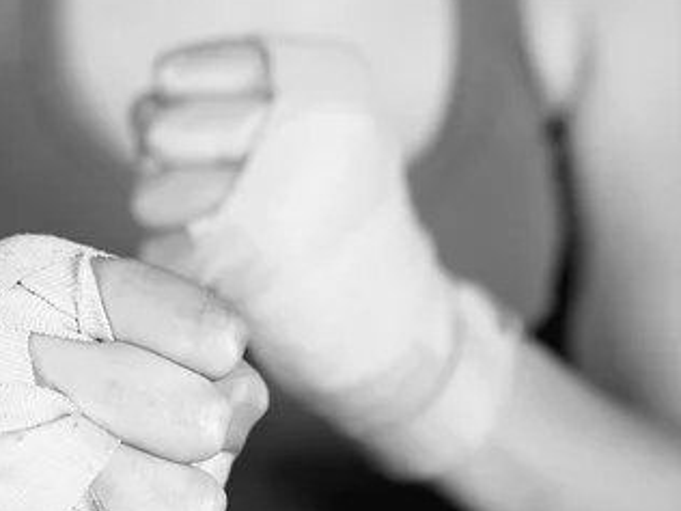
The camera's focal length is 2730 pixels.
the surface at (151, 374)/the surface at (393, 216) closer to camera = The surface at (151, 374)
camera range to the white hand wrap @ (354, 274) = 87 cm
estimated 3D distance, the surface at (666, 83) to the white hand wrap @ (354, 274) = 21 cm
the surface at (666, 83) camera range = 103 cm
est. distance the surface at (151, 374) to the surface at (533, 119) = 35 cm
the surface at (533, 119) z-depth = 102 cm
